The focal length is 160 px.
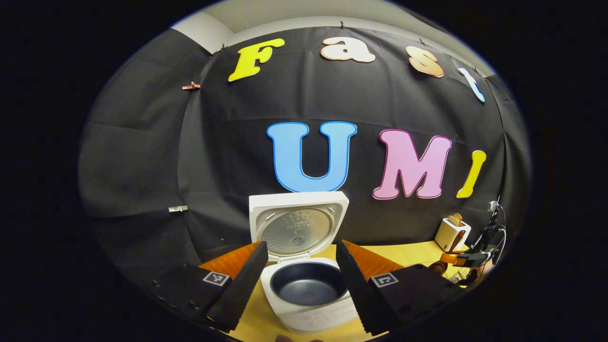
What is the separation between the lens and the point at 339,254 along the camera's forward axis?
0.428 ft

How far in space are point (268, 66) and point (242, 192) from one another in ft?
2.290

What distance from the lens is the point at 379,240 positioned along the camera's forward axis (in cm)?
62.3

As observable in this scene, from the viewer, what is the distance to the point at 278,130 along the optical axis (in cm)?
57.0

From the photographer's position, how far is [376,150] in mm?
511

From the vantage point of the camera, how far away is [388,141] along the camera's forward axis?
488 mm

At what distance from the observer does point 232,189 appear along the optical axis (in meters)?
0.689

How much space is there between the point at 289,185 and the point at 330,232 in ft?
0.905

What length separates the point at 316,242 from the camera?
1.385 feet

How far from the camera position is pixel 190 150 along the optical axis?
24.12 inches

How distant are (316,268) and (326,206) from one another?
9.21 inches

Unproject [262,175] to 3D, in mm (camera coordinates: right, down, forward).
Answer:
(-172, 3, 635)

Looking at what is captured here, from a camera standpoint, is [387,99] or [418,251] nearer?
[387,99]

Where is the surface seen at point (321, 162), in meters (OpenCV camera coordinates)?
(0.070, -0.050, 0.565)

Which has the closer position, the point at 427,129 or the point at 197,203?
the point at 427,129

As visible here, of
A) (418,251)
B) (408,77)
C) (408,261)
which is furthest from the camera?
(418,251)

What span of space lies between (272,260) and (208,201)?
0.514m

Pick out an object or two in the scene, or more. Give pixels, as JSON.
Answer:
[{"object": "rice cooker", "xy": [308, 294]}]
